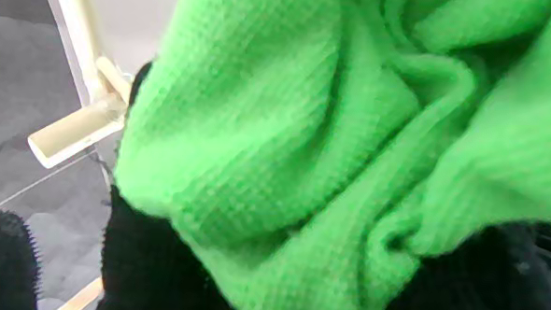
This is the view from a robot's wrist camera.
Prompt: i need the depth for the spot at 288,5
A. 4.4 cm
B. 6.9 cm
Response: B.

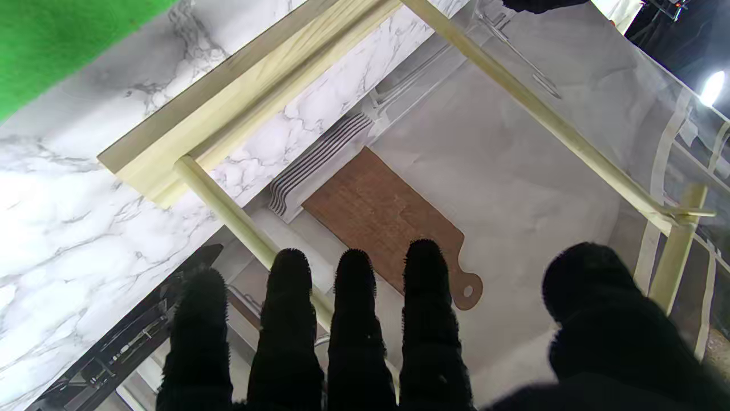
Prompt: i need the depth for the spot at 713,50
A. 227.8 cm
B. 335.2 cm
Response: B.

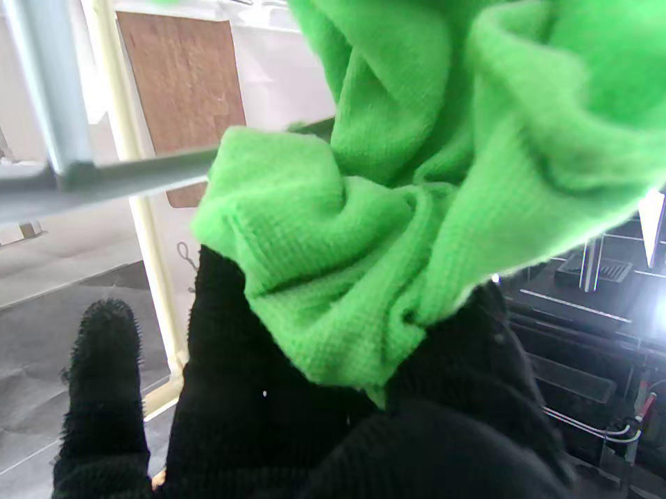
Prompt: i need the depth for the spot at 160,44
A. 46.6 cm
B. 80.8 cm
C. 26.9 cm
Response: A.

